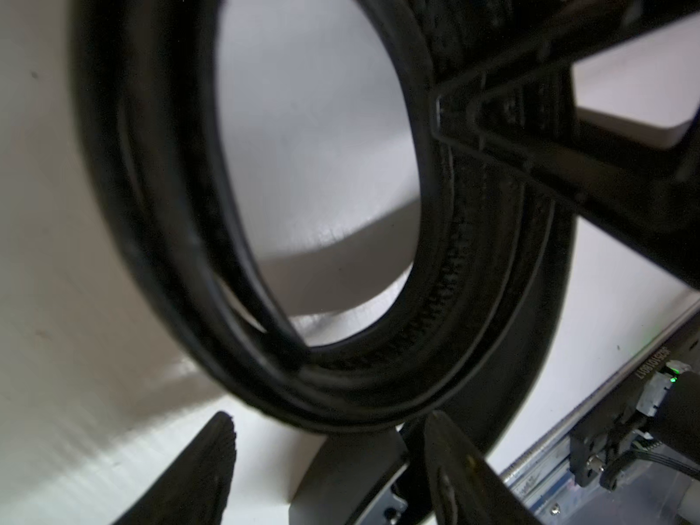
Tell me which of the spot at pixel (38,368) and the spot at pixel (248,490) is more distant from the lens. the spot at pixel (248,490)
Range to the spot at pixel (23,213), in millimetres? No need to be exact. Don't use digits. sixty-five millimetres
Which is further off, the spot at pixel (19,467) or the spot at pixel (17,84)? the spot at pixel (19,467)
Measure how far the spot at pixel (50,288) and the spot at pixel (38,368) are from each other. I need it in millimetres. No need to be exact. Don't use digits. twenty-three millimetres
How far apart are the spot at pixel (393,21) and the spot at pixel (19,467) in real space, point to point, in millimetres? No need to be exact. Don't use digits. one hundred sixty-four millimetres
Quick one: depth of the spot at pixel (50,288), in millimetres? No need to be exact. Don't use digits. seventy-one millimetres
